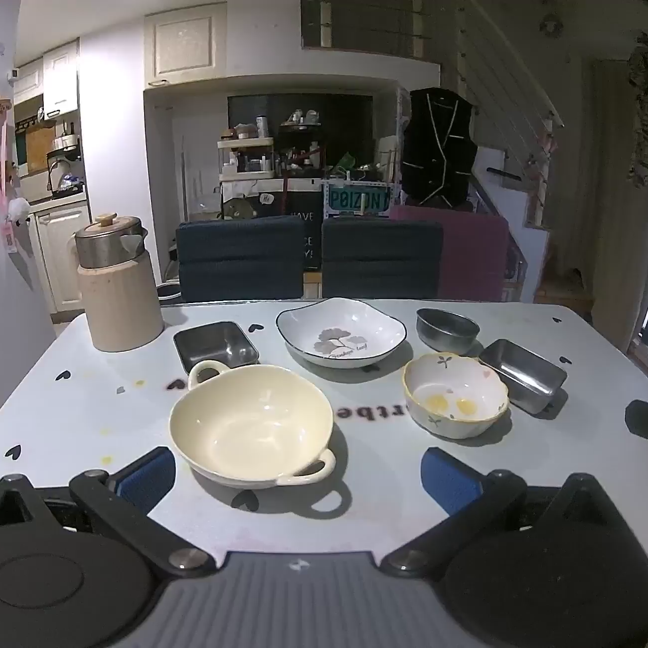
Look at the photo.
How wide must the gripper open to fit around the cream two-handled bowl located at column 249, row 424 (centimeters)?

About 17.4 centimeters

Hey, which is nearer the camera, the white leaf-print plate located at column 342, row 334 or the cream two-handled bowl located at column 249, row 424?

The cream two-handled bowl

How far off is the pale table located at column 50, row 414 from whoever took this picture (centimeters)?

About 46.3 centimeters

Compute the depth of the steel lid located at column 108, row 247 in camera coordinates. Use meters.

About 0.528 meters

